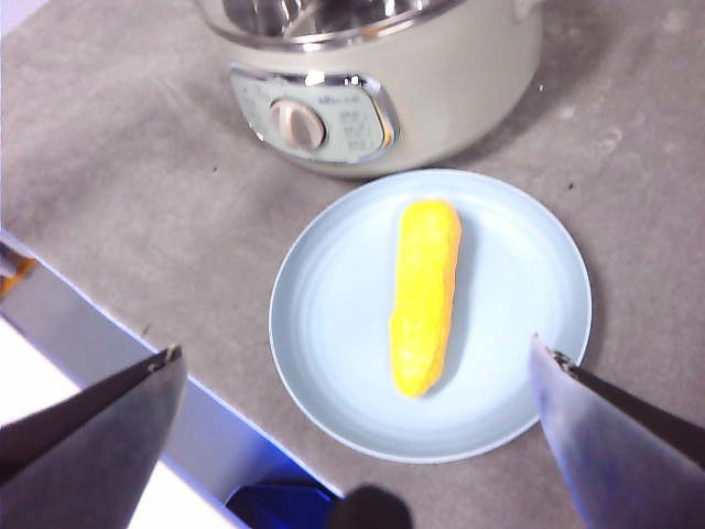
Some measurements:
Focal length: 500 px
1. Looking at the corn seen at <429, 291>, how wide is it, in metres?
0.04 m
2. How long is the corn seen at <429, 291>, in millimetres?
130 mm
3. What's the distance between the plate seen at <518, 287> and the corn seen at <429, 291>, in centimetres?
6 cm
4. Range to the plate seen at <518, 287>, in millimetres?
320 mm
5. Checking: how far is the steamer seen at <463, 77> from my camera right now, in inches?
12 in
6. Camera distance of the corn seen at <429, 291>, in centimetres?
30 cm
